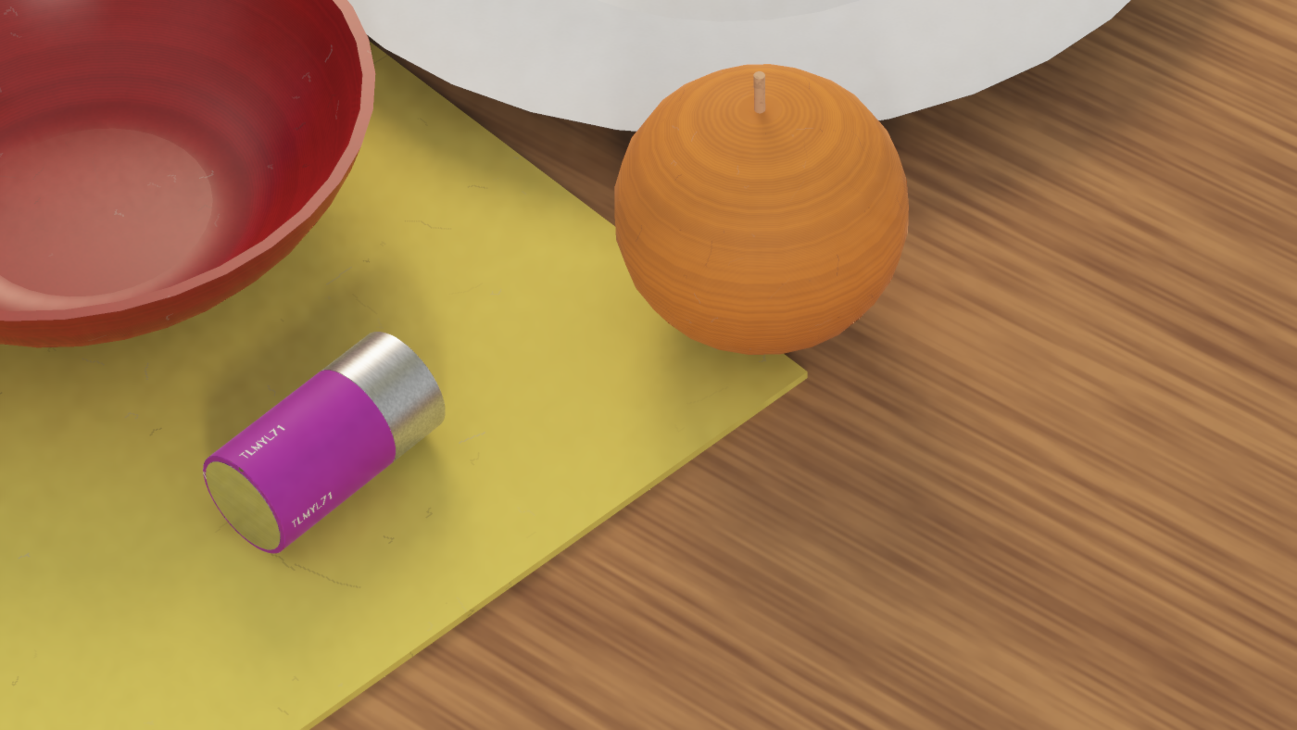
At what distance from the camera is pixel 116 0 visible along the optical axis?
2.882ft

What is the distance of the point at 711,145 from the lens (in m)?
0.778

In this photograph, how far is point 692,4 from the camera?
2.937 feet

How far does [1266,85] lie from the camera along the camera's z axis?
877mm

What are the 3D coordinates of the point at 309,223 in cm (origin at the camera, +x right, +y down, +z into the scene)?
(-7.6, -3.2, 80.1)

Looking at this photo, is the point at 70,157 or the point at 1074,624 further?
the point at 70,157

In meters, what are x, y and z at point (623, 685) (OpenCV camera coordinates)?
(-0.005, 0.068, 0.755)

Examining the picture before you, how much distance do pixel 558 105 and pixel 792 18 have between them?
0.233ft

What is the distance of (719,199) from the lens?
30.48 inches

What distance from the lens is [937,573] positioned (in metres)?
0.773

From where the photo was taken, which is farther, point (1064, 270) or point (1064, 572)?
point (1064, 270)

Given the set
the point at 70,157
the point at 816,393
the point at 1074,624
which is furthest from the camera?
the point at 70,157

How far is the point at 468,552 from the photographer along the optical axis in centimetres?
77.9

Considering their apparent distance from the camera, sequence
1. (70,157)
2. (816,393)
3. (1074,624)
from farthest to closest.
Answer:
(70,157) > (816,393) > (1074,624)

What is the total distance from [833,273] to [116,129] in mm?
197

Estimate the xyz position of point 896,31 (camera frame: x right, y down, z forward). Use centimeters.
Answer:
(6.1, -8.2, 87.6)

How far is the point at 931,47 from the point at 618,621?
184 millimetres

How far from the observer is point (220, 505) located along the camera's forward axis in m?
0.781

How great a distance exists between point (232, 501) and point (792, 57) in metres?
0.190

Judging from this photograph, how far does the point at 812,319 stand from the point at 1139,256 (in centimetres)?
9.6

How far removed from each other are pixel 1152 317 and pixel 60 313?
0.820 feet

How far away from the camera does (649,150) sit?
78.8 cm
